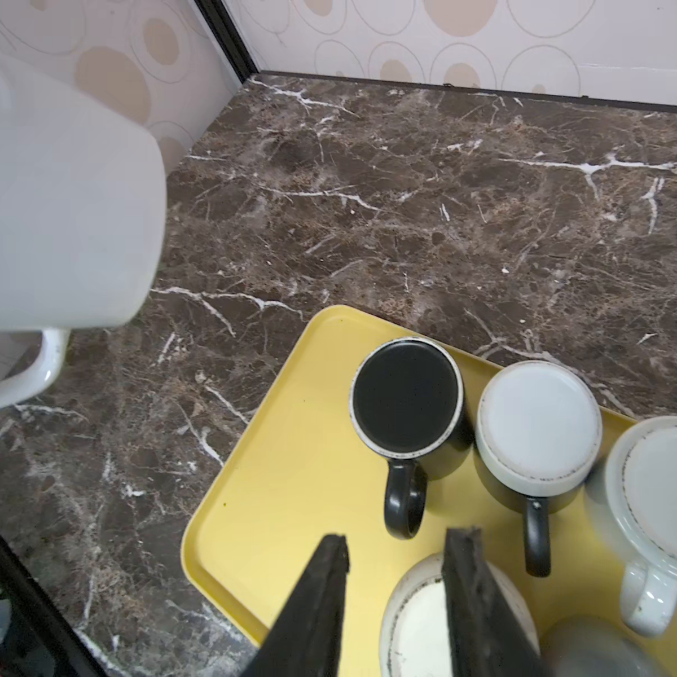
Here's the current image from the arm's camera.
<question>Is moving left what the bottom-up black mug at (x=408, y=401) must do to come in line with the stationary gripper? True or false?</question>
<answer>true</answer>
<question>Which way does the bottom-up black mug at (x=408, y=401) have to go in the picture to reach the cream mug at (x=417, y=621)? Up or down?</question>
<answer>down</answer>
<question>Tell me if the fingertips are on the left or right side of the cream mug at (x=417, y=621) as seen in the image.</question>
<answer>left</answer>
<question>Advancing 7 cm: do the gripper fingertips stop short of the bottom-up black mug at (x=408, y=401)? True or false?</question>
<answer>true</answer>
